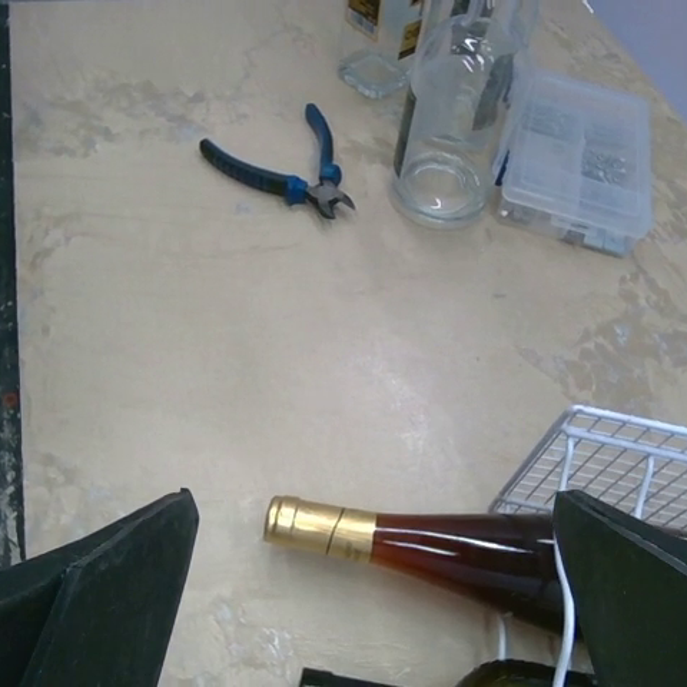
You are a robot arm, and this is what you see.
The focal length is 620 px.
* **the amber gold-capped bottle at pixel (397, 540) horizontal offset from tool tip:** 1cm right
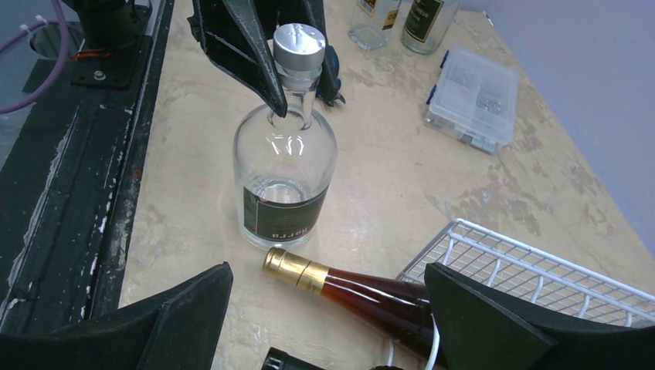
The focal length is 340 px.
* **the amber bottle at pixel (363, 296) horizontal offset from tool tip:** 3cm right
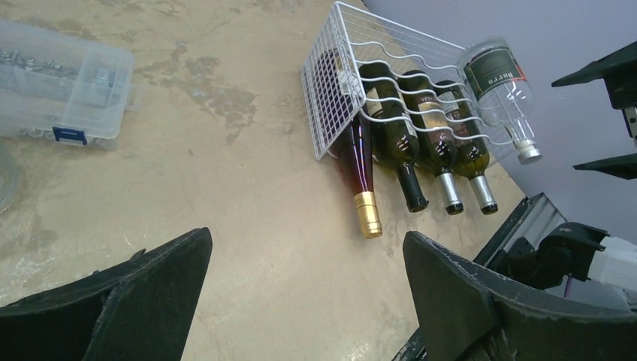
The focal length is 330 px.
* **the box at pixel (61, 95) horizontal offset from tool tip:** 28cm left
